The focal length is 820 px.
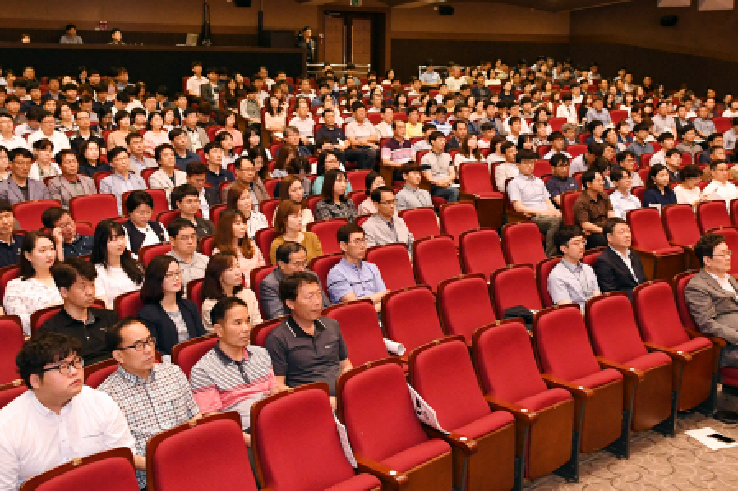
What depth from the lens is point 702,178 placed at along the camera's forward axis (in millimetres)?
6902

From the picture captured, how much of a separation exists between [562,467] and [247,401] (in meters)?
1.37

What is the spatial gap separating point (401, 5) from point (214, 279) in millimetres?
13585

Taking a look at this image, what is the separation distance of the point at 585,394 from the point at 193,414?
154 cm

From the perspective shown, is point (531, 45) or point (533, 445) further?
point (531, 45)

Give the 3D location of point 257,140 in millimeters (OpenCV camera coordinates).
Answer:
(-852, -806, 6278)

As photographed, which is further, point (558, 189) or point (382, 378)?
point (558, 189)

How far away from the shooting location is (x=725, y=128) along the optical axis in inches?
417

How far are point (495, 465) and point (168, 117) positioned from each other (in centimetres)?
569

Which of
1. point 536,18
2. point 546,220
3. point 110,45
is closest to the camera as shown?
point 546,220

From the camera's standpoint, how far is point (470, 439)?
9.45 ft

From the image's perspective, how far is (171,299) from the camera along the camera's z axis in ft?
11.1

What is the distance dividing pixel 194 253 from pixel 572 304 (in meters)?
1.86

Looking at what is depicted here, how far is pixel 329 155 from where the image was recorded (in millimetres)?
5753

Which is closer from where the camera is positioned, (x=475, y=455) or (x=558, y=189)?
(x=475, y=455)

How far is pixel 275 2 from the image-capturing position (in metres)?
15.2

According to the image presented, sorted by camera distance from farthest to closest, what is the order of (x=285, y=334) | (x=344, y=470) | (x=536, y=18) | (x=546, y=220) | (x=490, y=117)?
(x=536, y=18), (x=490, y=117), (x=546, y=220), (x=285, y=334), (x=344, y=470)

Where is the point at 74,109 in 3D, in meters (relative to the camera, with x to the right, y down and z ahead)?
(-2.89, -1.35, 8.16)

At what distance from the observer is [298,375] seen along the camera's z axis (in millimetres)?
3202

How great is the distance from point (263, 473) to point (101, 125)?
19.1 ft

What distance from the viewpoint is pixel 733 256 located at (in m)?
5.16

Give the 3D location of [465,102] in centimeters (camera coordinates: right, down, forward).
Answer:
(119, -176, 994)

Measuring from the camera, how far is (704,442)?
3724 millimetres
